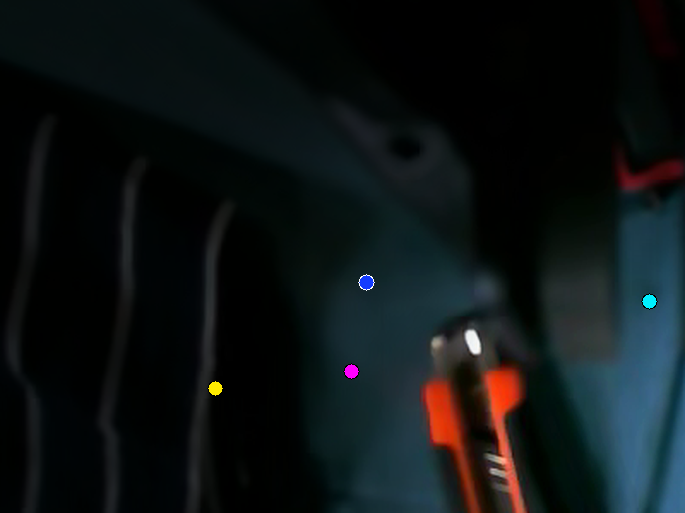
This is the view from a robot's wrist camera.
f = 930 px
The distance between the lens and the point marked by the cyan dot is 28 cm.
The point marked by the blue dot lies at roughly 30 cm from the camera.
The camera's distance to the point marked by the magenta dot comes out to 31 cm.
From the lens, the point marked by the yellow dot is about 31 cm away.
